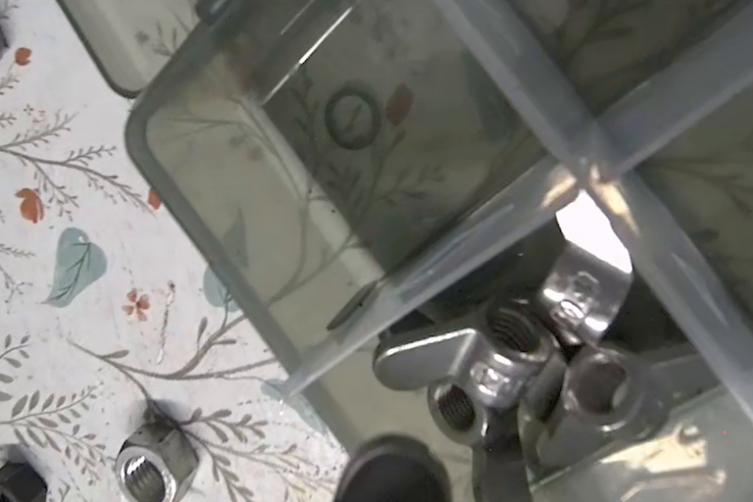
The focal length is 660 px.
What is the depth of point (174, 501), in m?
0.216
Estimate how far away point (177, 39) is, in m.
0.191
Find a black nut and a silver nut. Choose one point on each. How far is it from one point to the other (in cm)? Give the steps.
Black nut: at (11, 491), depth ≈ 24.3 cm
Silver nut: at (155, 463), depth ≈ 21.2 cm
Offset across the image ≈ 6.7 cm
Depth offset = 24.3 − 21.2 = 3.1 cm
Distance = √(offset across the image² + depth offset²) = √(6.7² + 3.1²) = 7.4 cm
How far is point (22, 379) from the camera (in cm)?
24.4
